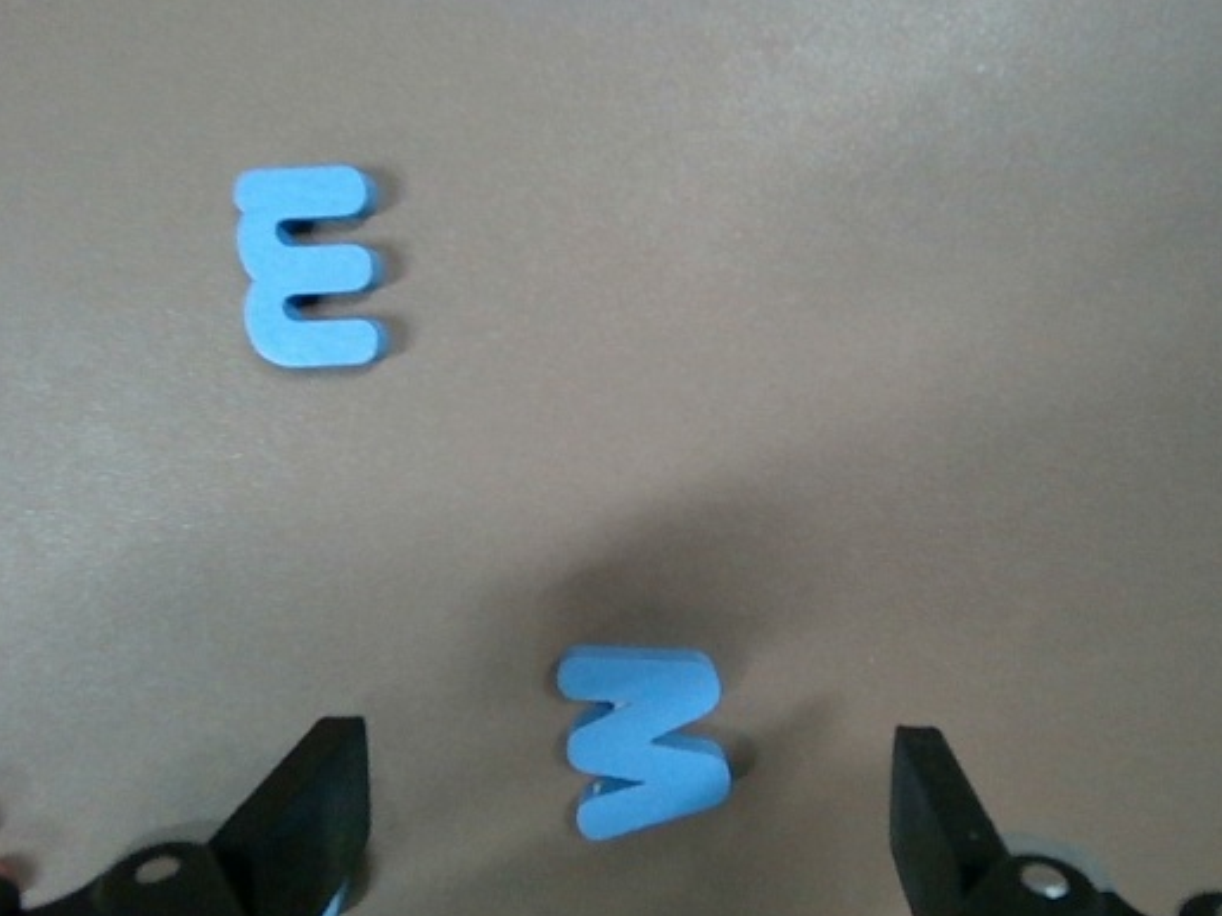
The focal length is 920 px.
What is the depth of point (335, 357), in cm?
17.0
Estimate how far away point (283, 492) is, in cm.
18.0
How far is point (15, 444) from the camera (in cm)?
17.6
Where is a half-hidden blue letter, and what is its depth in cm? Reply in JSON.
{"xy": [644, 741], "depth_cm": 18.1}
